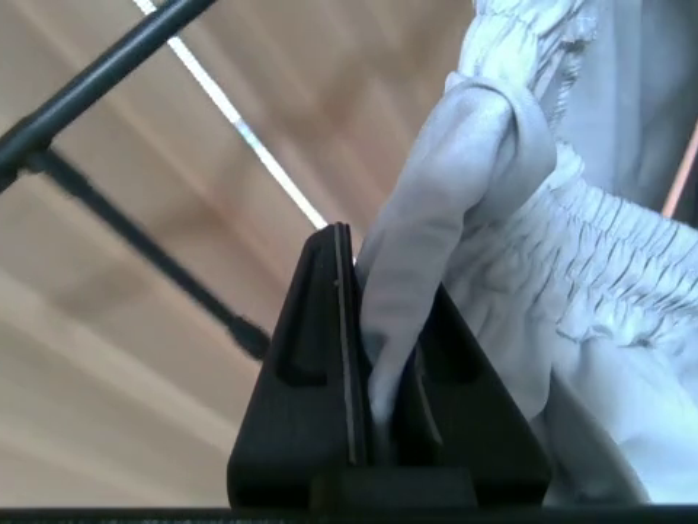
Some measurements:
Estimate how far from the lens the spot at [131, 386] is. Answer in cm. 78.3 centimeters
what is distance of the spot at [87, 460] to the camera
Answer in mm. 827 millimeters
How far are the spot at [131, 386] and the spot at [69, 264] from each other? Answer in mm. 257 millimeters
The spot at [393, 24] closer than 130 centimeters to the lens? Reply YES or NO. YES
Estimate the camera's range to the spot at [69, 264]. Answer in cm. 63.3 centimeters
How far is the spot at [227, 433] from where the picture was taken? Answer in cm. 92.1 centimeters
